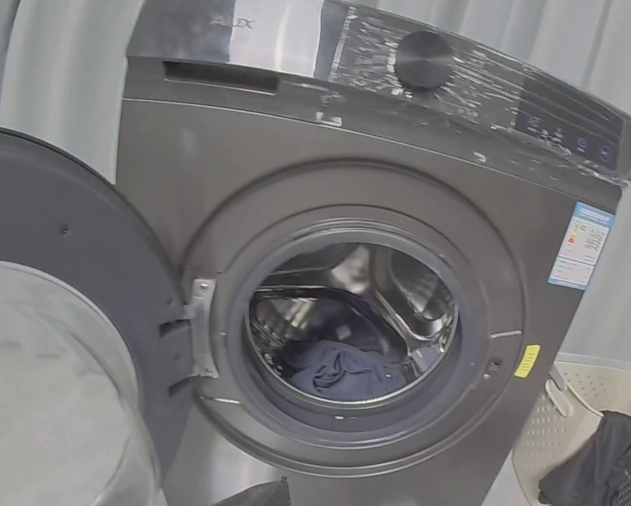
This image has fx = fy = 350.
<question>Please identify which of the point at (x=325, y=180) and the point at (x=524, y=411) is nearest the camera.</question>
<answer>The point at (x=325, y=180).</answer>
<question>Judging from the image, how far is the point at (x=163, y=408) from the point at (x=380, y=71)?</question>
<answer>Around 41.5 centimetres.</answer>
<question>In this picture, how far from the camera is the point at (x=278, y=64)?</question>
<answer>Around 32.9 centimetres.</answer>
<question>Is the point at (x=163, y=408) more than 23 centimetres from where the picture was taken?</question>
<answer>Yes.</answer>
